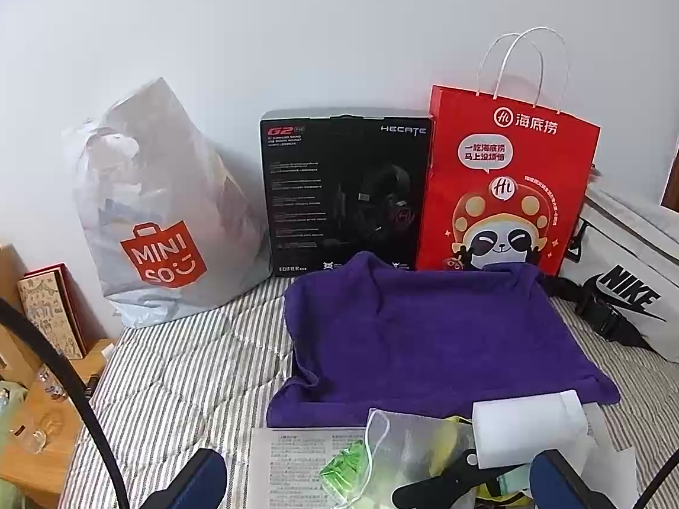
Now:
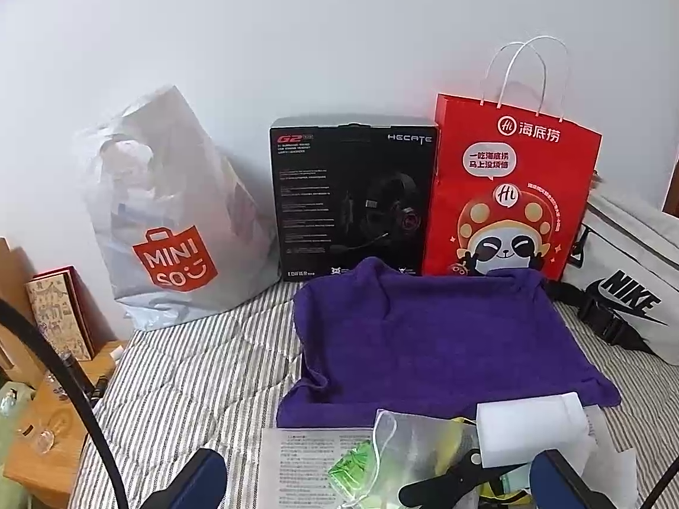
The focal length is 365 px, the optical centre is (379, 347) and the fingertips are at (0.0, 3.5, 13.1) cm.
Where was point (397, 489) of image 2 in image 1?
[391, 491]
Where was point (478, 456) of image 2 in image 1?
[473, 456]
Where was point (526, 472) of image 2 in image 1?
[525, 473]
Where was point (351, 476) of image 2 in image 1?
[343, 477]
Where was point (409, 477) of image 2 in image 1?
[403, 479]
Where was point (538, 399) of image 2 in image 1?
[535, 397]
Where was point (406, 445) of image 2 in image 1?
[399, 445]
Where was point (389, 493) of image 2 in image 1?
[382, 495]
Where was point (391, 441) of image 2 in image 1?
[383, 441]
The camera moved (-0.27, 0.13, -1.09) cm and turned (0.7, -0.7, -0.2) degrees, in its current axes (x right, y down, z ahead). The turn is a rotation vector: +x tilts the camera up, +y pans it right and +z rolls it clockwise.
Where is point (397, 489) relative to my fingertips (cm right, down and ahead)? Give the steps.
In image 1: (391, 491)
Lens distortion: small
Corrected for the turn = (391, 491) rotated by (-0.7, 0.7, 0.2) degrees = (395, 496)
Parallax in y = 496 - 489 = 7 px, too small to triangulate
Estimated depth ≈ 28.9 cm
Right of the camera ≈ 1.5 cm
Down from the camera ≈ 11.9 cm
From the fingertips = (right, down, depth) - fingertips = (1.5, 11.9, 28.9) - (0.0, 3.5, 13.1) = (1.5, 8.4, 15.8) cm
If I closed now, would that point be between the fingertips? no
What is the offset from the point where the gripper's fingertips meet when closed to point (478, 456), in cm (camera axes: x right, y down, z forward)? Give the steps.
In image 1: (473, 456)
Lens distortion: small
Corrected for the turn = (473, 456) rotated by (-0.7, 0.7, 0.2) degrees = (478, 462)
Parallax in y = 462 - 456 = 6 px, too small to triangulate
Estimated depth ≈ 30.1 cm
Right of the camera ≈ 8.7 cm
Down from the camera ≈ 9.5 cm
From the fingertips = (right, down, depth) - fingertips = (8.7, 9.5, 30.1) - (0.0, 3.5, 13.1) = (8.7, 6.0, 17.0) cm
If I closed now, would that point be between the fingertips? no
